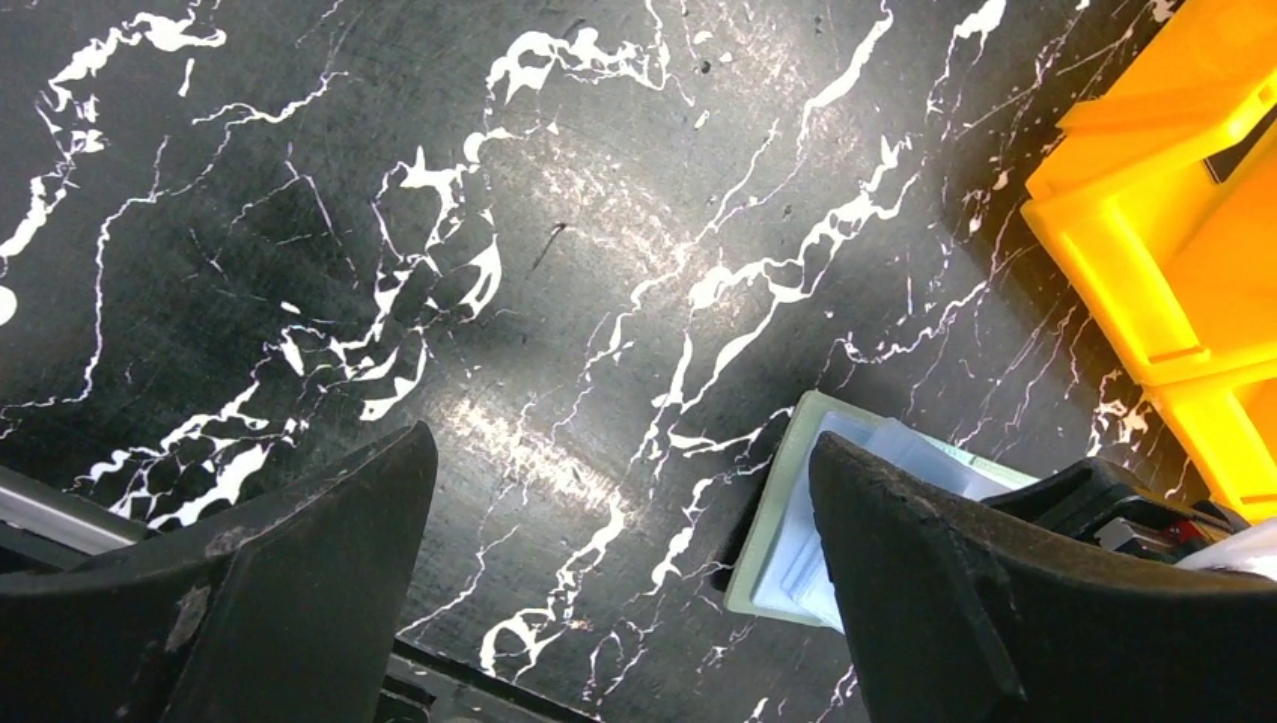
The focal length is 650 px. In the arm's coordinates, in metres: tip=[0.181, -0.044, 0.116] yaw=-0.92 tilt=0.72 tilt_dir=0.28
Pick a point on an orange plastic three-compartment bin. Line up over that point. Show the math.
Orange plastic three-compartment bin: at (1151, 211)
Where the gripper would land: (537, 358)
Error right in the image ≈ 0.300 m
Error up in the image ≈ 0.058 m
Image right, in the arm's axes = (cos(yaw), sin(yaw)) = (cos(-0.92), sin(-0.92)) = (0.606, -0.796)
Image up, in the arm's axes = (-sin(yaw), cos(yaw)) = (0.796, 0.606)
Move = error right × image right + error up × image up = 0.300 × (0.606, -0.796) + 0.058 × (0.796, 0.606) = (0.228, -0.204) m
Target = tip + move = (0.181, -0.044) + (0.228, -0.204) = (0.409, -0.248) m
Length of the move = √(0.228² + (-0.204)²) = 0.306 m
Already lined up (within 0.02 m)? 0.306 ≥ 0.02, so no
